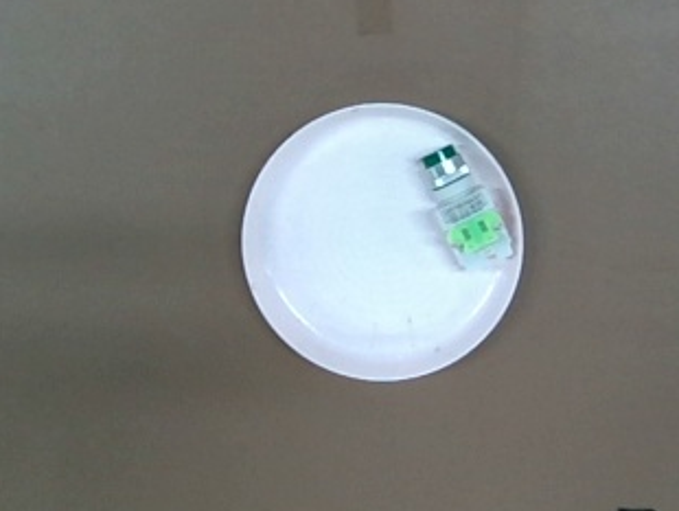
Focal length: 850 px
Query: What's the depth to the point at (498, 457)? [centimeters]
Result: 59.3 centimetres
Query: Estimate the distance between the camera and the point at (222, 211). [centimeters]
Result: 58.2 centimetres
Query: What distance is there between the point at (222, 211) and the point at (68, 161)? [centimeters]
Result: 10.8 centimetres
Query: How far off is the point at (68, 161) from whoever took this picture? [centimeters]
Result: 58.6 centimetres
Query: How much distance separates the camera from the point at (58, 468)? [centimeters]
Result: 62.5 centimetres
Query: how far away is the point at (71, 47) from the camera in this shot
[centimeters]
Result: 57.3 centimetres
